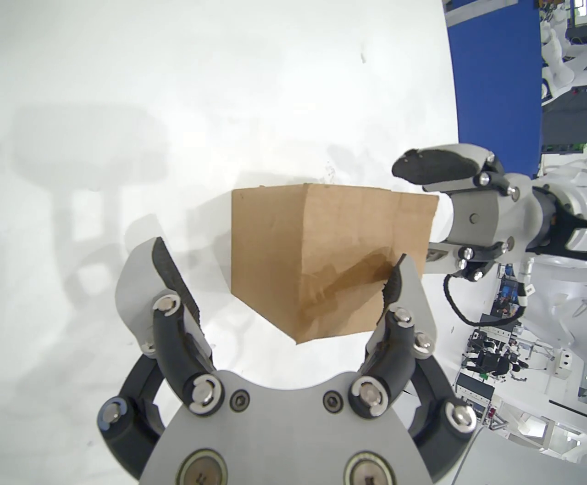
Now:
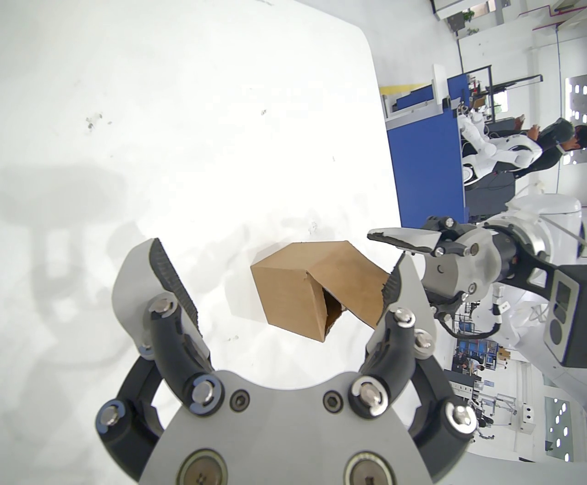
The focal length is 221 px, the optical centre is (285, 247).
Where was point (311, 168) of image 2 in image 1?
[324, 71]
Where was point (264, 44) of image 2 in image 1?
out of view
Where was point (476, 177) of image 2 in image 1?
[551, 96]
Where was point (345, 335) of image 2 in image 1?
hidden
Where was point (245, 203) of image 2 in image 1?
[197, 143]
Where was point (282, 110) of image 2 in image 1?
out of view
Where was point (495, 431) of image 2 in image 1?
[528, 374]
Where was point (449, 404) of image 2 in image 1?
on the gripper
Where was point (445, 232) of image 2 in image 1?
moved
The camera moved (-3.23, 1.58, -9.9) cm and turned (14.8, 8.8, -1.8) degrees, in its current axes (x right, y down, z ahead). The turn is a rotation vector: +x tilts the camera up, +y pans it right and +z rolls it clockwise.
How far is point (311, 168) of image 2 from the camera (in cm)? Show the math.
Match in image 1: (324, 71)
Lens distortion: too large to triangulate
Depth by eye: about 32.7 cm
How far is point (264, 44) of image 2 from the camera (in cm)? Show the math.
Match in image 1: out of view, so can't triangulate
Depth by eye: about 25.4 cm
